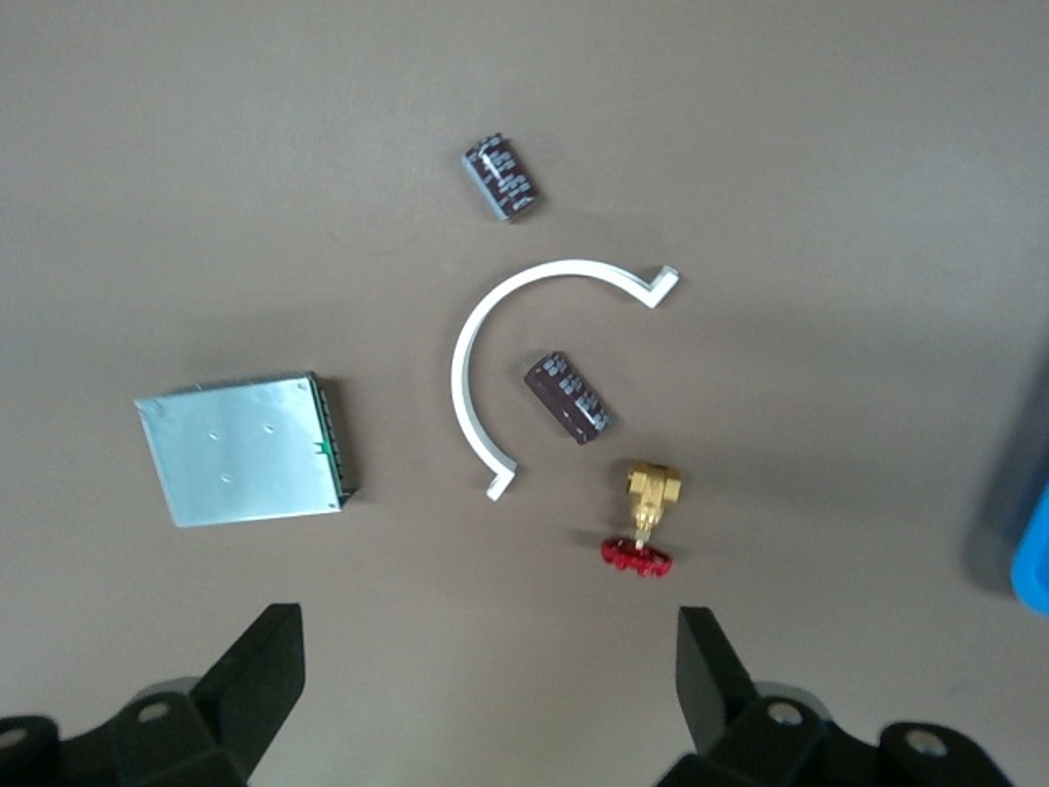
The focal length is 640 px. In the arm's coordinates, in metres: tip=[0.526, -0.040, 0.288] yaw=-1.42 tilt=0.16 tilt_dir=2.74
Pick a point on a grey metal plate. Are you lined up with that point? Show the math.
Grey metal plate: at (246, 450)
Where the gripper would land: (548, 402)
Offset right in the image: about -0.211 m
Offset up in the image: about -0.034 m
Image right, in the arm's axes = (cos(yaw), sin(yaw)) = (cos(-1.42), sin(-1.42)) = (0.150, -0.989)
Image up, in the arm's axes = (-sin(yaw), cos(yaw)) = (0.989, 0.150)
Move = offset right * image right + offset up * image up = -0.211 * (0.150, -0.989) + (-0.034) * (0.989, 0.150) = (-0.065, 0.204) m
Goal = tip + move = (0.526, -0.040) + (-0.065, 0.204) = (0.461, 0.164) m
Length of the move = sqrt((-0.065)^2 + 0.204^2) = 0.214 m
Lined up (within 0.02 m)? 0.214 >= 0.02, so no
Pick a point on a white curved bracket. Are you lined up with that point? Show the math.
White curved bracket: at (464, 356)
Where the gripper would land: (548, 402)
Offset right in the image: about -0.056 m
Offset up in the image: about 0.030 m
Image right, in the arm's axes = (cos(yaw), sin(yaw)) = (cos(-1.42), sin(-1.42)) = (0.150, -0.989)
Image up, in the arm's axes = (-sin(yaw), cos(yaw)) = (0.989, 0.150)
Move = offset right * image right + offset up * image up = -0.056 * (0.150, -0.989) + 0.030 * (0.989, 0.150) = (0.021, 0.060) m
Goal = tip + move = (0.526, -0.040) + (0.021, 0.060) = (0.547, 0.020) m
Length of the move = sqrt(0.021^2 + 0.060^2) = 0.064 m
Lined up (within 0.02 m)? 0.064 >= 0.02, so no
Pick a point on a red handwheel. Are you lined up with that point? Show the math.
Red handwheel: at (636, 559)
Where the gripper would land: (548, 402)
Offset right in the image: about 0.059 m
Offset up in the image: about -0.108 m
Image right, in the arm's axes = (cos(yaw), sin(yaw)) = (cos(-1.42), sin(-1.42)) = (0.150, -0.989)
Image up, in the arm's axes = (-sin(yaw), cos(yaw)) = (0.989, 0.150)
Move = offset right * image right + offset up * image up = 0.059 * (0.150, -0.989) + (-0.108) * (0.989, 0.150) = (-0.098, -0.075) m
Goal = tip + move = (0.526, -0.040) + (-0.098, -0.075) = (0.428, -0.115) m
Length of the move = sqrt((-0.098)^2 + (-0.075)^2) = 0.123 m
Lined up (within 0.02 m)? 0.123 >= 0.02, so no
